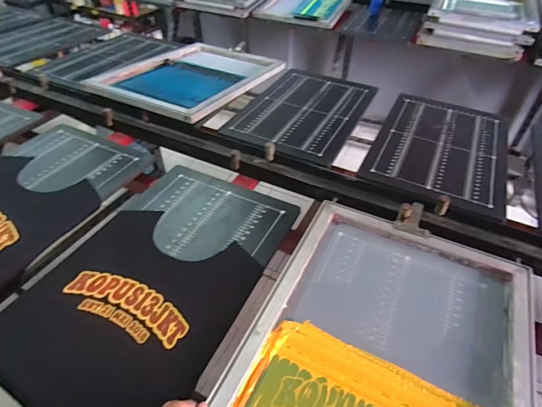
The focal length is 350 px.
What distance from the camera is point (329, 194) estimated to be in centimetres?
89.2

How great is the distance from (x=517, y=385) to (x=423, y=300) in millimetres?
198

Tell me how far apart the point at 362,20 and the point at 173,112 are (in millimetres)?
1306

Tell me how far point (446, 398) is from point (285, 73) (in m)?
1.223

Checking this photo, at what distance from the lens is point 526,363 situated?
0.577m

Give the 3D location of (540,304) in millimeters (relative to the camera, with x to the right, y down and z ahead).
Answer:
(537, 201, 681)

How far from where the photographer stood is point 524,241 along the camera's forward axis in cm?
79.6

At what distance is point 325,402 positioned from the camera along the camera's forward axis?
56.5cm

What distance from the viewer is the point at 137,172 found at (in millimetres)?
1001

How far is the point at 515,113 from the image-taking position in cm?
219.9

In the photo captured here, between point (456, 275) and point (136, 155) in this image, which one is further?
point (136, 155)

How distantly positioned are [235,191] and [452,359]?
2.020 ft

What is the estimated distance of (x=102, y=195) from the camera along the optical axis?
92.0 cm

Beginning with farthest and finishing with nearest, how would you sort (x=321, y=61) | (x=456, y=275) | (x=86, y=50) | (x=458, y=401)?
(x=321, y=61) → (x=86, y=50) → (x=456, y=275) → (x=458, y=401)

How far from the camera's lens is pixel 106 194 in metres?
0.923

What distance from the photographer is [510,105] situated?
217.5 cm

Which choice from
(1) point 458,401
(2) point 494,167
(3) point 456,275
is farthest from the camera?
(2) point 494,167

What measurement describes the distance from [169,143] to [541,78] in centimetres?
218.0

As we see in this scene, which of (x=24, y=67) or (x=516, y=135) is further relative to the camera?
(x=516, y=135)

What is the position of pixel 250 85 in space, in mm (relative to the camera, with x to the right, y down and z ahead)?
(-74, -430, 1280)

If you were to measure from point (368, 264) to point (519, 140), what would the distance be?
2.099m

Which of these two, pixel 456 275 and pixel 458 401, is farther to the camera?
pixel 456 275

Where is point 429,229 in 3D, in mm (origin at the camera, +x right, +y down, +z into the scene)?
(367, 61, 798)
